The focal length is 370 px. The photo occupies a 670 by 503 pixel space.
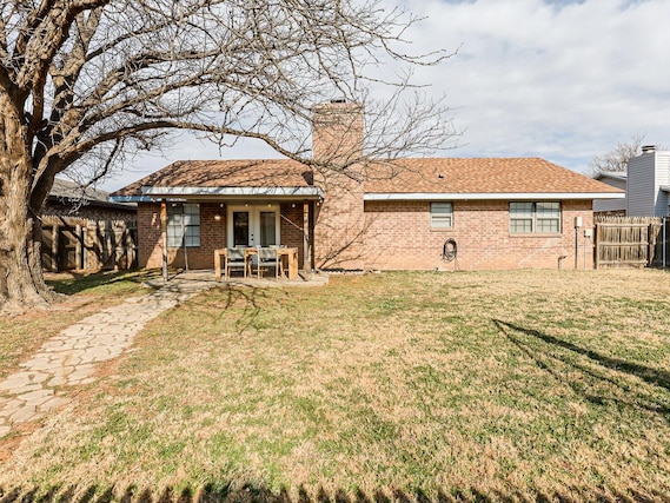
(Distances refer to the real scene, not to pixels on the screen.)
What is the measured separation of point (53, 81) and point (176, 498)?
856 centimetres

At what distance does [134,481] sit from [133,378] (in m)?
1.89

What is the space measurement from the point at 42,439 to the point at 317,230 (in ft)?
35.2

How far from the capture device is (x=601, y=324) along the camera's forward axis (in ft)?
19.9

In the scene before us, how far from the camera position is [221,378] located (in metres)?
4.01

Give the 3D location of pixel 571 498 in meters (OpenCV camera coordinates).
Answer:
(1.42, 1.48, 2.21)

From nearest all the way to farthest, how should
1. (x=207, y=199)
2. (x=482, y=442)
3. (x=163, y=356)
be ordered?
(x=482, y=442)
(x=163, y=356)
(x=207, y=199)

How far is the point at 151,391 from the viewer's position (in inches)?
146

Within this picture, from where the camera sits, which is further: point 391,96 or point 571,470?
point 391,96

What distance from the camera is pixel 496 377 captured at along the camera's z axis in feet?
13.0

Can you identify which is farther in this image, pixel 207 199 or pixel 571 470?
pixel 207 199

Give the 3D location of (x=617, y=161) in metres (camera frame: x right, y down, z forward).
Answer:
(31.64, -10.02, 41.24)

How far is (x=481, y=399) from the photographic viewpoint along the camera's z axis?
3.45 m

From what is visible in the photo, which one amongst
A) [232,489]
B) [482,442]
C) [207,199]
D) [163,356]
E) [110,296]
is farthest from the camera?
[207,199]

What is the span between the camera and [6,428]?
3061mm

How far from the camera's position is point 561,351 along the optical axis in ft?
15.6

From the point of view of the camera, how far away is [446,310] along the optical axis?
721 cm

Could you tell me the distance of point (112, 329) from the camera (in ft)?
19.7

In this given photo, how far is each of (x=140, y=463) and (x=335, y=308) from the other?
5182 millimetres

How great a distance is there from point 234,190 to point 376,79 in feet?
21.4

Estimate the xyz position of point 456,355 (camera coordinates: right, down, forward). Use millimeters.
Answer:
(1537, 1312, 4683)

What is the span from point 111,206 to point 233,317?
19.8 metres

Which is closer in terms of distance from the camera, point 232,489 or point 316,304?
point 232,489
